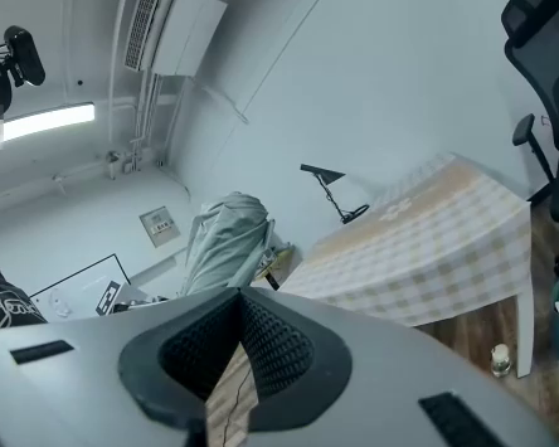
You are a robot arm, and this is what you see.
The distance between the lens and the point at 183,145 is eight feet.
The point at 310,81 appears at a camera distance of four feet.
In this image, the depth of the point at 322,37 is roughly three feet.
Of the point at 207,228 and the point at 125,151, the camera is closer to the point at 207,228.
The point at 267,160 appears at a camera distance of six feet.
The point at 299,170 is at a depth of five feet.
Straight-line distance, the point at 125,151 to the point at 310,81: eight feet.
